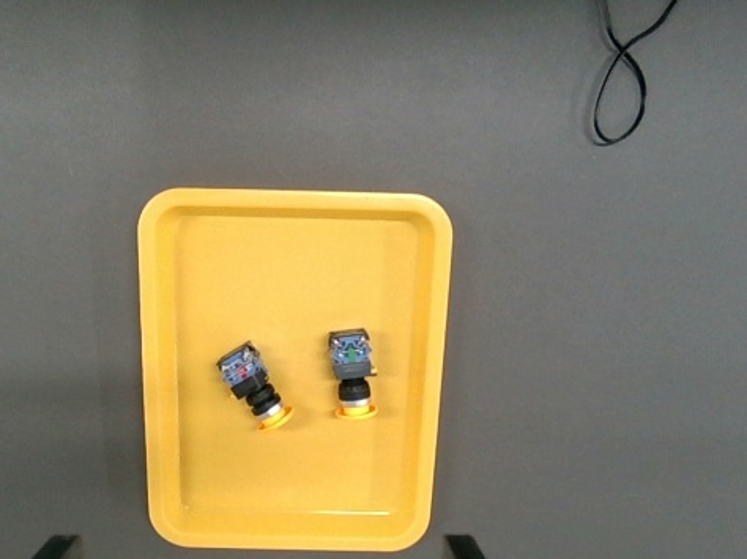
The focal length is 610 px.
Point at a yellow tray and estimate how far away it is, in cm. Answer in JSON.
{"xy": [267, 268], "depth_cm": 54.7}
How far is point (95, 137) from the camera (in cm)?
52.4
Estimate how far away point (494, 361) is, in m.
0.566
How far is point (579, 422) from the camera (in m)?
0.579
